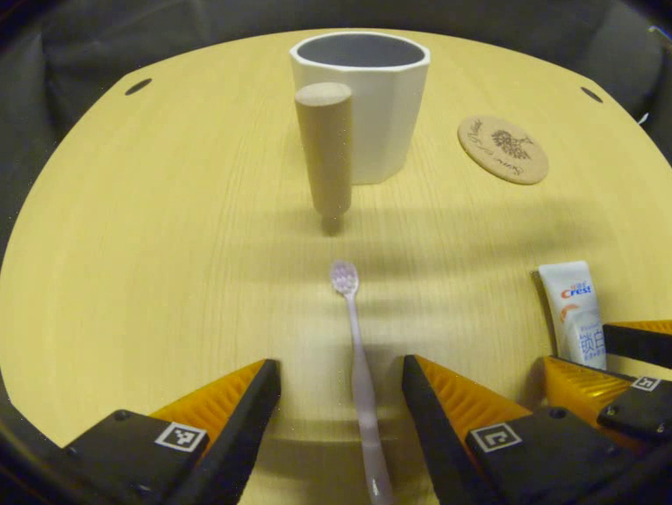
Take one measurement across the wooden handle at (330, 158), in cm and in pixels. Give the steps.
Real size ≈ 2.0 cm
Edges: (305, 158), (351, 158)
Size in the image = 351 - 305 = 46 px
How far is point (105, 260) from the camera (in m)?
0.183
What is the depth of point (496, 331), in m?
0.153
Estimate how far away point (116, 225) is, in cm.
19.9
